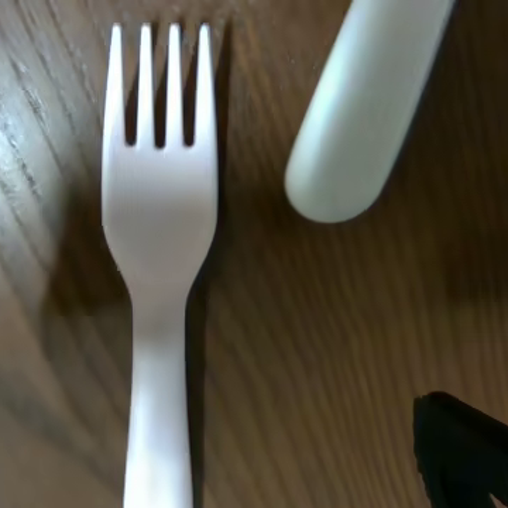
(1) Moving the white handle which way, left or right, would make it less off-centre in the picture?
1. right
2. left
Solution: 2.
(2) On a centred gripper, which side is a bumper pad against the white handle least needed, right or left?
1. right
2. left
Solution: 2.
